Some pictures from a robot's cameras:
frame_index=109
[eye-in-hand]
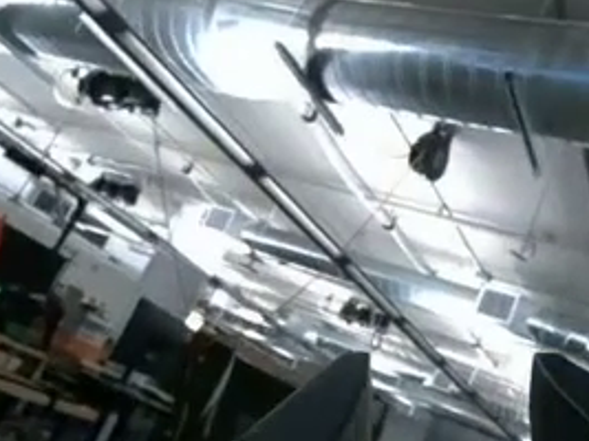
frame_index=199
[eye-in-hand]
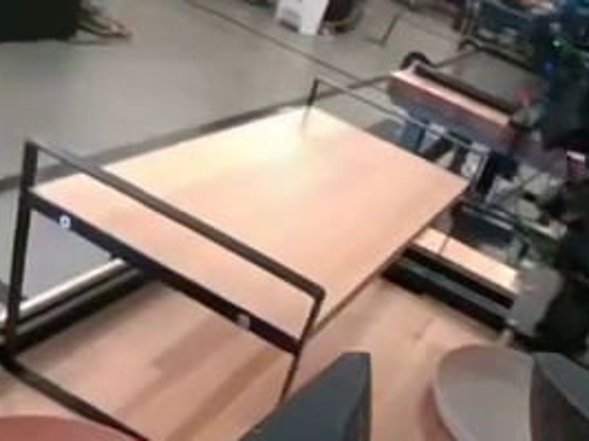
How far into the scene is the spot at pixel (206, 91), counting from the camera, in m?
Approx. 4.08 meters.
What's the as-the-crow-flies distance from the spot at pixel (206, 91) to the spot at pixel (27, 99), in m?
Approx. 1.05 meters.
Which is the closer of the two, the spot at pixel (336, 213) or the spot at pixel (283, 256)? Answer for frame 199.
The spot at pixel (283, 256).
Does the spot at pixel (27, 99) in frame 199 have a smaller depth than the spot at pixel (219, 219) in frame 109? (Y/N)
Y.
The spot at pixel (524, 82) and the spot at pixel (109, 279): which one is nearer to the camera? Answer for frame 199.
The spot at pixel (109, 279).
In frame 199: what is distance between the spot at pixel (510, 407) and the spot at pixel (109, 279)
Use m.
Approx. 0.39 meters.
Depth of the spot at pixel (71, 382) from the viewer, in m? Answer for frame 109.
Approx. 4.23 meters.
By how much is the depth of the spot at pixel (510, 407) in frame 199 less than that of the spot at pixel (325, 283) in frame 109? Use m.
5.19 meters.
